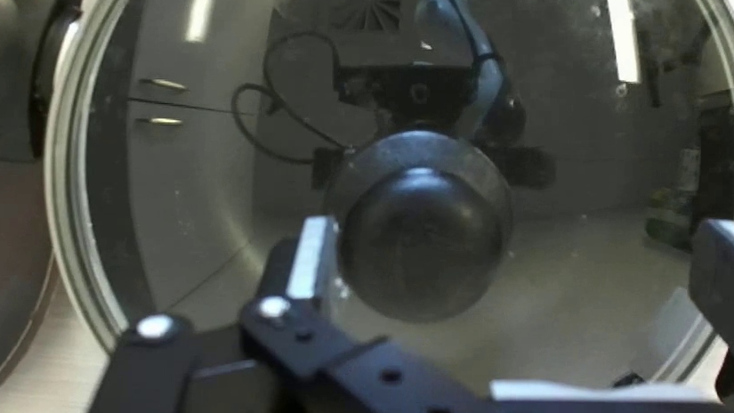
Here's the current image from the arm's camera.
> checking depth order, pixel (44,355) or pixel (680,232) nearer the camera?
pixel (680,232)
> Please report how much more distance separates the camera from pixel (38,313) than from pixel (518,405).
~22.3cm
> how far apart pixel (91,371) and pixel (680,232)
~32.0cm
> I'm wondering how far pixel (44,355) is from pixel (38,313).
~7.5cm
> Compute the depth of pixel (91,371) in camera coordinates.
~38.2cm
